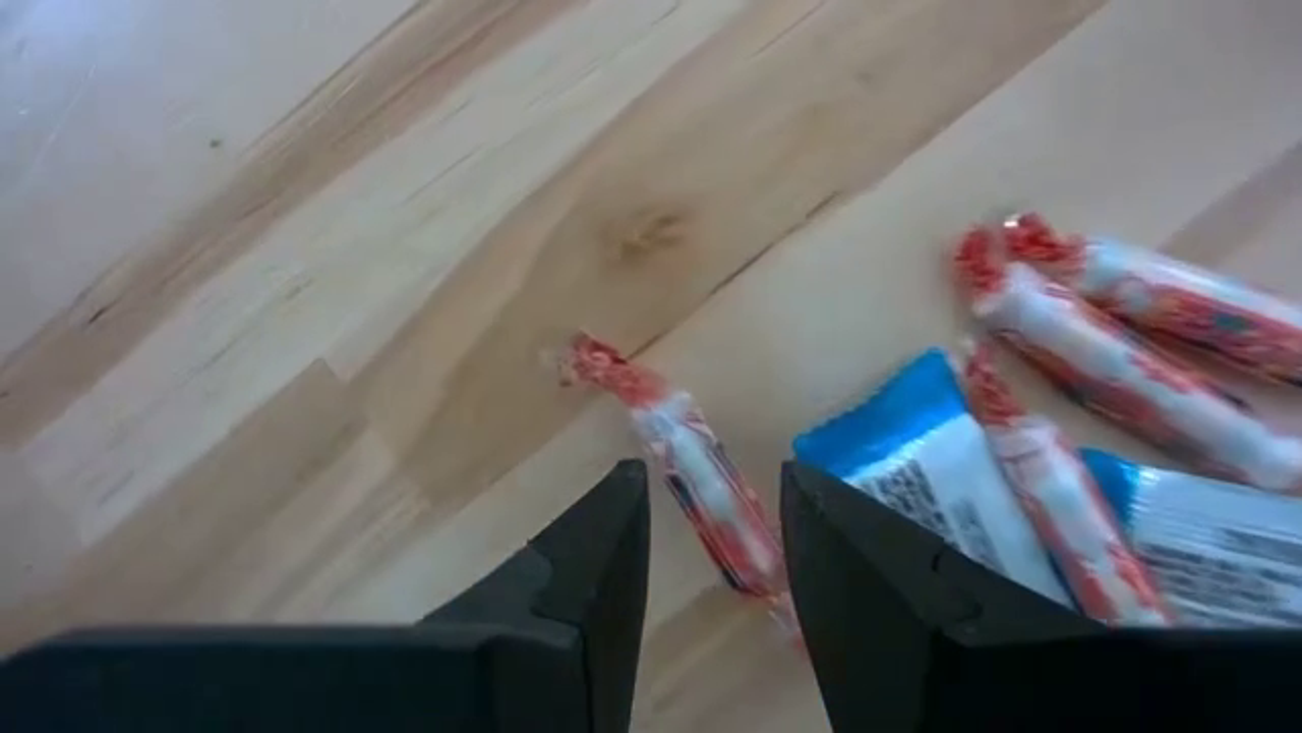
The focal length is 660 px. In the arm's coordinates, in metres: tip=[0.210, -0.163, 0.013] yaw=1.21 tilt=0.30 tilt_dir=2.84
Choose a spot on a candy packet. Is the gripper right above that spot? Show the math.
Candy packet: at (1213, 530)
Spot straight below the gripper: (710, 464)
Error right in the image ≈ 0.087 m
Error up in the image ≈ -0.009 m
Image right, in the arm's axes = (cos(yaw), sin(yaw)) = (cos(1.21), sin(1.21)) = (0.353, 0.936)
Image up, in the arm's axes = (-sin(yaw), cos(yaw)) = (-0.936, 0.353)
Move = error right × image right + error up × image up = 0.087 × (0.353, 0.936) + (-0.009) × (-0.936, 0.353) = (0.039, 0.078) m
Goal = tip + move = (0.210, -0.163) + (0.039, 0.078) = (0.249, -0.085) m
Distance to move = √(0.039² + 0.078²) = 0.087 m
Lined up (within 0.02 m)? 0.087 ≥ 0.02, so no
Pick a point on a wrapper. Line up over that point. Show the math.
Wrapper: at (1109, 369)
Spot straight below the gripper: (710, 464)
Error right in the image ≈ 0.070 m
Error up in the image ≈ 0.019 m
Image right, in the arm's axes = (cos(yaw), sin(yaw)) = (cos(1.21), sin(1.21)) = (0.353, 0.936)
Image up, in the arm's axes = (-sin(yaw), cos(yaw)) = (-0.936, 0.353)
Move = error right × image right + error up × image up = 0.070 × (0.353, 0.936) + 0.019 × (-0.936, 0.353) = (0.007, 0.072) m
Goal = tip + move = (0.210, -0.163) + (0.007, 0.072) = (0.217, -0.091) m
Distance to move = √(0.007² + 0.072²) = 0.072 m
Lined up before moving (within 0.02 m)? 0.072 ≥ 0.02, so no
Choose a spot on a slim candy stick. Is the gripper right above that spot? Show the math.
Slim candy stick: at (1182, 302)
Spot straight below the gripper: (710, 464)
Error right in the image ≈ 0.082 m
Error up in the image ≈ 0.031 m
Image right, in the arm's axes = (cos(yaw), sin(yaw)) = (cos(1.21), sin(1.21)) = (0.353, 0.936)
Image up, in the arm's axes = (-sin(yaw), cos(yaw)) = (-0.936, 0.353)
Move = error right × image right + error up × image up = 0.082 × (0.353, 0.936) + 0.031 × (-0.936, 0.353) = (0.000, 0.088) m
Goal = tip + move = (0.210, -0.163) + (0.000, 0.088) = (0.210, -0.075) m
Distance to move = √(0.000² + 0.088²) = 0.088 m
Lined up (within 0.02 m)? 0.088 ≥ 0.02, so no
